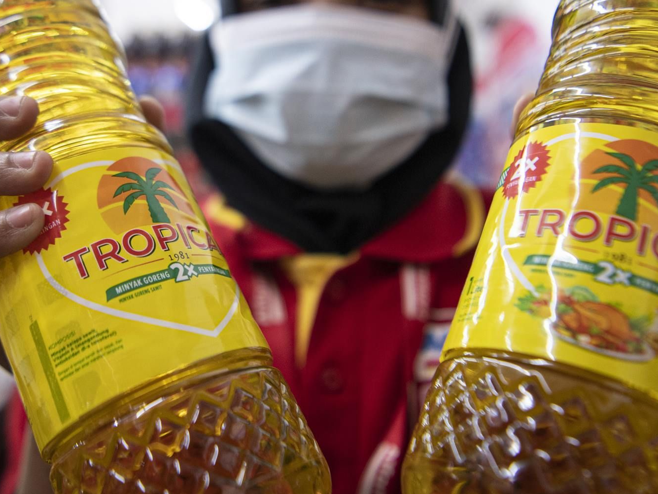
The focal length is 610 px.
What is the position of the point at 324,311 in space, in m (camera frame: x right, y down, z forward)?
(-0.01, 0.12, 1.11)

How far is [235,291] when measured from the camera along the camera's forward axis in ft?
2.10

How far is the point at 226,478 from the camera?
634 millimetres

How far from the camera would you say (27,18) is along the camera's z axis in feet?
2.62

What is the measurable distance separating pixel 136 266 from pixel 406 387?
2.01ft

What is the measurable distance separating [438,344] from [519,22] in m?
5.15

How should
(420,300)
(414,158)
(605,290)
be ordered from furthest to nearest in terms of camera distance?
(414,158), (420,300), (605,290)

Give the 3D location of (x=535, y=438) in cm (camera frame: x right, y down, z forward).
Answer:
(20, 19, 61)

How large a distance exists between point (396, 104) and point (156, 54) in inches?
109

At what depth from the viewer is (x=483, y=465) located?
615 millimetres

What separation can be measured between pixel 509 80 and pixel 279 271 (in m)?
4.16

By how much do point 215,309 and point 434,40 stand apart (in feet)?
3.04

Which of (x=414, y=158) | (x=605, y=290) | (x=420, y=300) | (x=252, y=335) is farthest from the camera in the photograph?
(x=414, y=158)

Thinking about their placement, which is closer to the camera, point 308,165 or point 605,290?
point 605,290

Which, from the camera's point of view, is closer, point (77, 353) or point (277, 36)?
point (77, 353)

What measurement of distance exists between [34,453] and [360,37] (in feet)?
3.02

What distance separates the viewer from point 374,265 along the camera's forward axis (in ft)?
3.89

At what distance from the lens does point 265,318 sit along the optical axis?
113 centimetres

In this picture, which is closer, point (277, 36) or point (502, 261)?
point (502, 261)

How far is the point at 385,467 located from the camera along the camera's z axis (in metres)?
0.97

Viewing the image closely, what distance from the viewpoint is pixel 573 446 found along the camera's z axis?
1.97ft

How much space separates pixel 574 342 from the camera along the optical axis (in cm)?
52

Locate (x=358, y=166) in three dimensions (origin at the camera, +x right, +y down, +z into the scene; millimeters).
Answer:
(59, -165, 1242)
